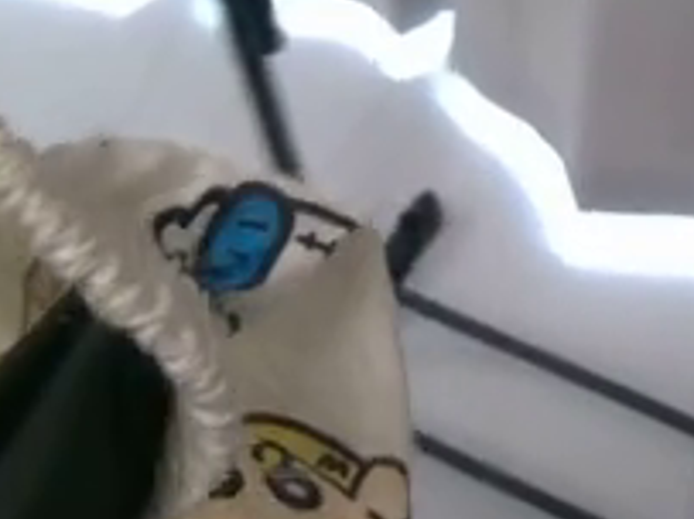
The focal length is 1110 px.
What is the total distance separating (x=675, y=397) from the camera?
1.085 meters

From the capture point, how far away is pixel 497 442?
43.25 inches

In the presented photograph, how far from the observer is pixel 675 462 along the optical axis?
1.053 m

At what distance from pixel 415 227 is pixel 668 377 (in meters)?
0.313

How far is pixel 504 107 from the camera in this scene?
126.5 centimetres

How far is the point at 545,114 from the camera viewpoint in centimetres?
122.2

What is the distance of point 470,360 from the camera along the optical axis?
45.06 inches

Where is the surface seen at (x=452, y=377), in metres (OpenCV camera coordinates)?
(0.112, 0.121, 1.140)

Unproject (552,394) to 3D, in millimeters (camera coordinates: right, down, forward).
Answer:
(210, 137, 1112)

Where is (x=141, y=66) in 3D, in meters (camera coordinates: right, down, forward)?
(-0.238, -0.232, 1.392)

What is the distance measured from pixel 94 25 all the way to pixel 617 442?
0.824m

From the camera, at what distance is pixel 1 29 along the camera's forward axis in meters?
1.463

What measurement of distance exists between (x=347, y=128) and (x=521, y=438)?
42.5 centimetres

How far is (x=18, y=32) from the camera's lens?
1454mm

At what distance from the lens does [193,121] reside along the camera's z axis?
1.335 meters
